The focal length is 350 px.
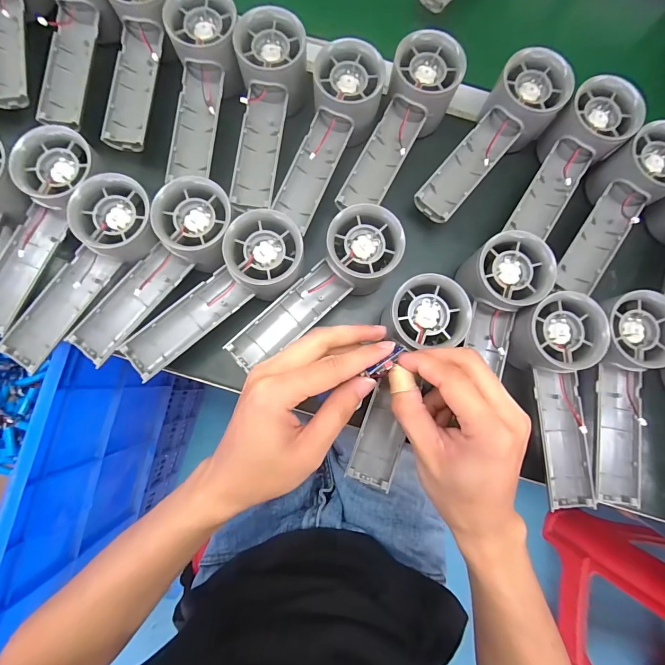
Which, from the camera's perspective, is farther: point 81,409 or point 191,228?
point 81,409

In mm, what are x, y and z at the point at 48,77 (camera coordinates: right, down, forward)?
(-238, -214, 296)

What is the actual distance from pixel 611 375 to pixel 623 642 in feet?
3.962

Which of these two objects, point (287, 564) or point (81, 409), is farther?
point (81, 409)

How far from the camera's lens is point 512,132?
0.305m

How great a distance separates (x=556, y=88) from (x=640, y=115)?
0.068 m

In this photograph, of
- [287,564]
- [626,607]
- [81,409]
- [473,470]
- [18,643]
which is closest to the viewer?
[473,470]

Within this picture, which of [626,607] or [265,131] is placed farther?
[626,607]

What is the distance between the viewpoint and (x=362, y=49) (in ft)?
0.901

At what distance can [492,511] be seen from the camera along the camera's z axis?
0.719 ft

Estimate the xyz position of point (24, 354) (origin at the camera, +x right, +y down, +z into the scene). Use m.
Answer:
(-0.235, 0.017, 0.269)

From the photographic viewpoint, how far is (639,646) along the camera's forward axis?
0.940 meters

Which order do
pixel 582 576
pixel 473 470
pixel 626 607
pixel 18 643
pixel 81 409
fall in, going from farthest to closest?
pixel 626 607 > pixel 582 576 > pixel 81 409 > pixel 18 643 > pixel 473 470

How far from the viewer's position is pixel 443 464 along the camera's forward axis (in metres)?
0.219

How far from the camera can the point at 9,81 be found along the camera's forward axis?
1.003ft

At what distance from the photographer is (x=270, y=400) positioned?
0.204m

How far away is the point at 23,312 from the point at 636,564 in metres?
1.141

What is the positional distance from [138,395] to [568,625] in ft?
3.552

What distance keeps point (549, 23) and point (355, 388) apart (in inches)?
38.32

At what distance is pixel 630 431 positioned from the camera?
0.272 metres

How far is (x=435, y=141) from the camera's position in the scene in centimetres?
35.1

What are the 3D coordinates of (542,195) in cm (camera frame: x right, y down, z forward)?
(18.2, -11.9, 30.6)

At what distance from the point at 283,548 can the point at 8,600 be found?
1.044ft
